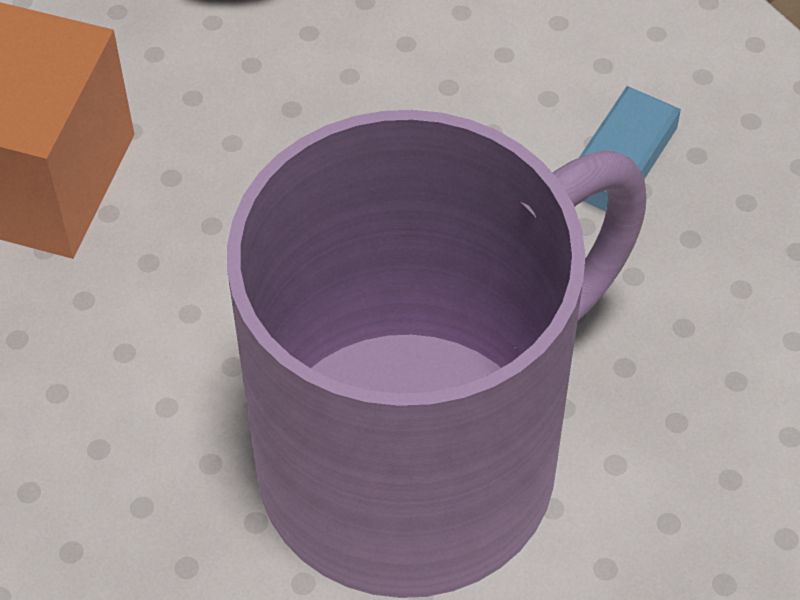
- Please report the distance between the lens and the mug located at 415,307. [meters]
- 0.51 metres.
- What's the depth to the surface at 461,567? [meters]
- 0.47 metres.
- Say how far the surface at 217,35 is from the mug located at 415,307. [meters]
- 0.13 metres.
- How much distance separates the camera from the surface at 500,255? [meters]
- 0.47 metres.
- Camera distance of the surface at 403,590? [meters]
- 0.48 metres.
